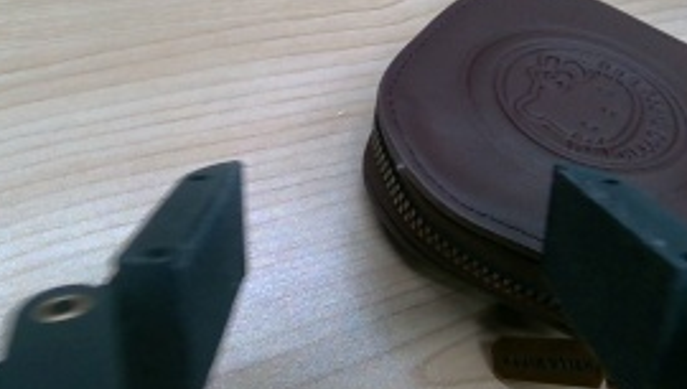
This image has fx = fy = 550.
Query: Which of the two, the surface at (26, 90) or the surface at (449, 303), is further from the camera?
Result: The surface at (26, 90).
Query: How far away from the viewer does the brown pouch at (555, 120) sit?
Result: Roughly 13.2 cm.
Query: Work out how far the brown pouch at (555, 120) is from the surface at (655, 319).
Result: Roughly 7.0 cm.
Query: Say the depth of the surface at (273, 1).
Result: Roughly 19.8 cm.
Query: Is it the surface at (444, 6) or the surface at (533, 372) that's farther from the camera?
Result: The surface at (444, 6).
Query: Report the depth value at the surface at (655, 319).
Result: Roughly 7.1 cm.
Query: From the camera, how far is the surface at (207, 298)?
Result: Roughly 7.9 cm.
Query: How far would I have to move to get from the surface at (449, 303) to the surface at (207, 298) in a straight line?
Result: Roughly 7.6 cm.
